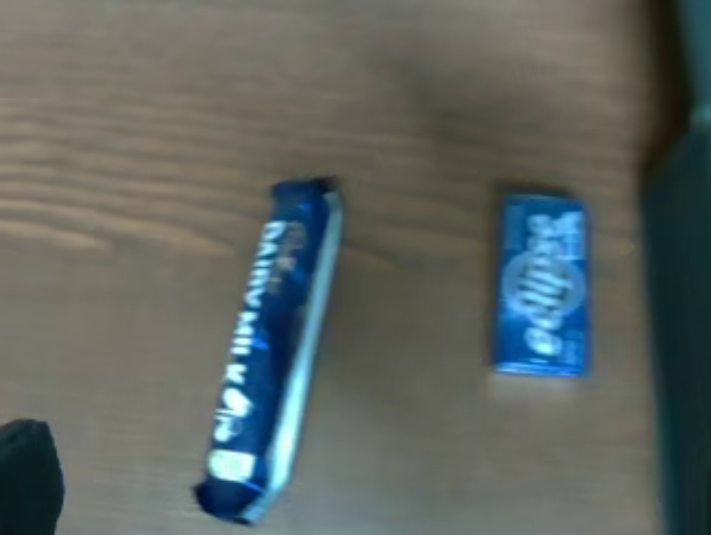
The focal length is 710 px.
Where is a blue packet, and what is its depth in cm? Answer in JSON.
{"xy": [264, 394], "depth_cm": 28.8}
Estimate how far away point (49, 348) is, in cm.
32.0
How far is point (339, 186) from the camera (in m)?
0.348
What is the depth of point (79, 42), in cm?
38.0
